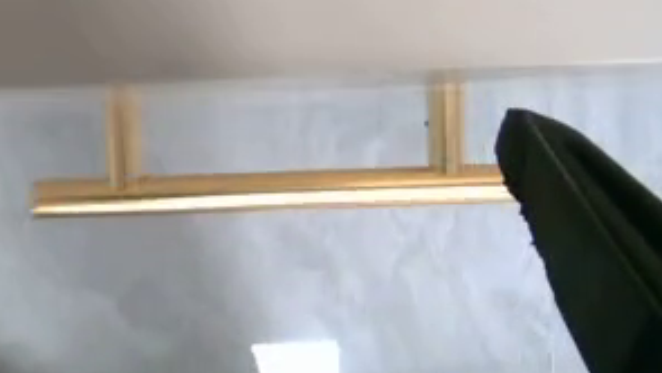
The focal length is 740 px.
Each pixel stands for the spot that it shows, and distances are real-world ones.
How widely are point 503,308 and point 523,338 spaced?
3.4 cm

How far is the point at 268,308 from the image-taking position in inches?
27.68

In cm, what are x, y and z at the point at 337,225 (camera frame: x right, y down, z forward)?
(0.3, 3.7, 72.5)

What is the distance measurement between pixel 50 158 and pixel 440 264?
382 mm

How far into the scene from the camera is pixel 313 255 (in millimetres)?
715

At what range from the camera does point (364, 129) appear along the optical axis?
713 millimetres

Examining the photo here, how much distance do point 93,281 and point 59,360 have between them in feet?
0.26

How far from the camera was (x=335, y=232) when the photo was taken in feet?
2.35

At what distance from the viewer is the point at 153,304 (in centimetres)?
68.3

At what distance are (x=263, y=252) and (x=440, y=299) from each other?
0.17m

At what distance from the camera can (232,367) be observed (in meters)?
0.70

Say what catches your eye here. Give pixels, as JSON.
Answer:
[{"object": "gold handle", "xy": [270, 192]}]

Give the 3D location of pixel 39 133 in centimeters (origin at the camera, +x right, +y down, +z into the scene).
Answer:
(-27.0, -4.8, 64.7)

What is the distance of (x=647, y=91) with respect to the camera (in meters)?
0.77

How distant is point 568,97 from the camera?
0.74 m
